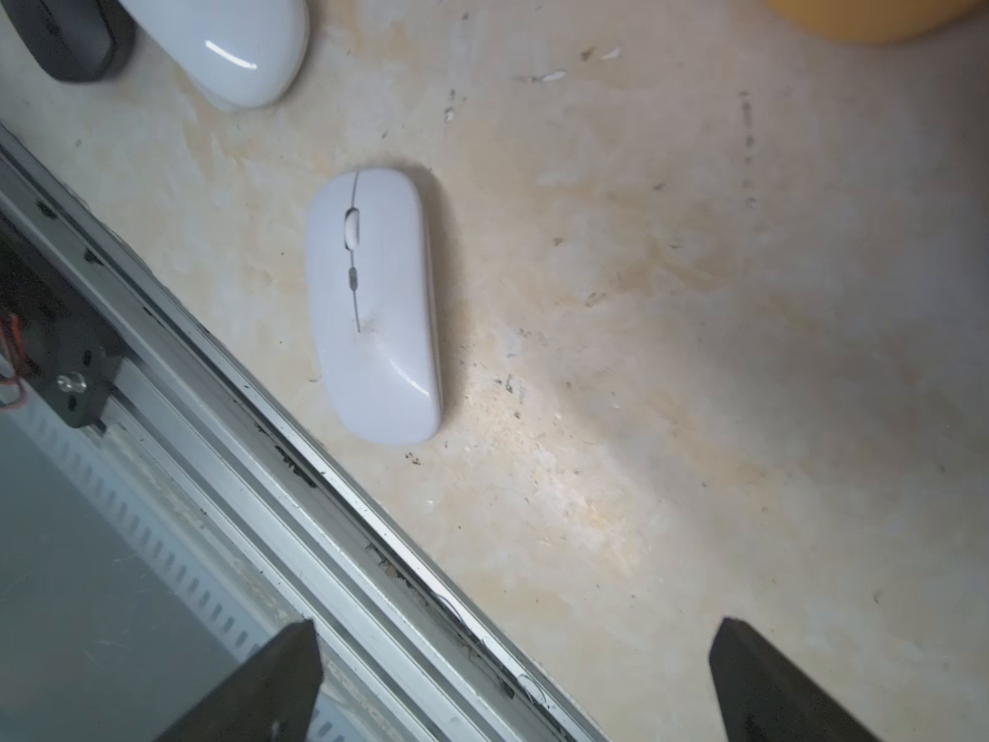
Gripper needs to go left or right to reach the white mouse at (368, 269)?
left
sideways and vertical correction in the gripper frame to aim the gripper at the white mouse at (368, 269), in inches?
2.5 inches to the left, 2.1 inches up
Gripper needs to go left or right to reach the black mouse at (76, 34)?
left
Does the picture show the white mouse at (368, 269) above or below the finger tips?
above
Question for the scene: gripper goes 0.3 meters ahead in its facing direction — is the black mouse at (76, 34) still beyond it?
nope
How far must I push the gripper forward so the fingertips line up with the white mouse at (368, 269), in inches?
4.3 inches
